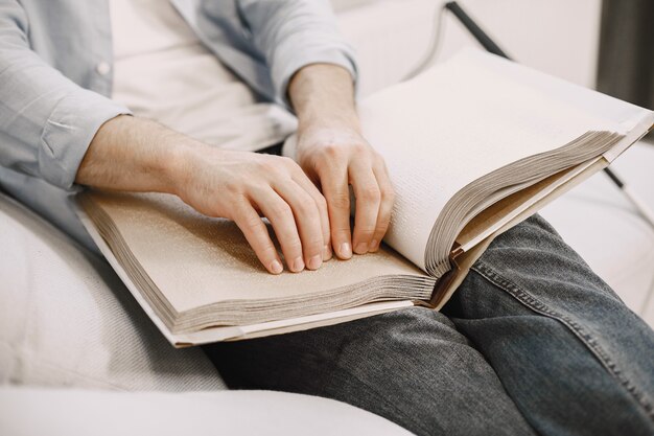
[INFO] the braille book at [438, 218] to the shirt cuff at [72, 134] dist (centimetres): 37
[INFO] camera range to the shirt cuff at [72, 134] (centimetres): 101
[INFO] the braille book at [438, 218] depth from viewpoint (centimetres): 92
